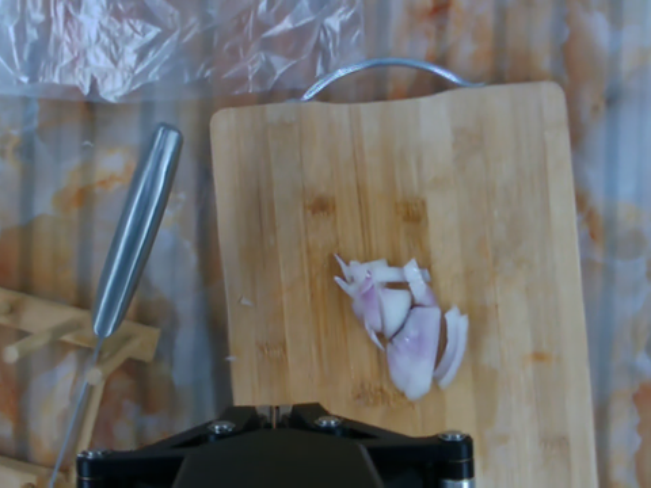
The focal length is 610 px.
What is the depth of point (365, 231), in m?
0.406
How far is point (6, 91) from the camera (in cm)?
41.9
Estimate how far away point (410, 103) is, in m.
0.405
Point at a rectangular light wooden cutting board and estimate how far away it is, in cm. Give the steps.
Location: (303, 202)
Opposite edges: (228, 313), (580, 283)
Size in the image = sqrt((580 - 228)**2 + (313 - 283)**2) = 353 px
Actual size ~ 23.3 cm
Distance = focal length * actual size / size in the image = 610 * 23.3 / 353 = 40.3 cm
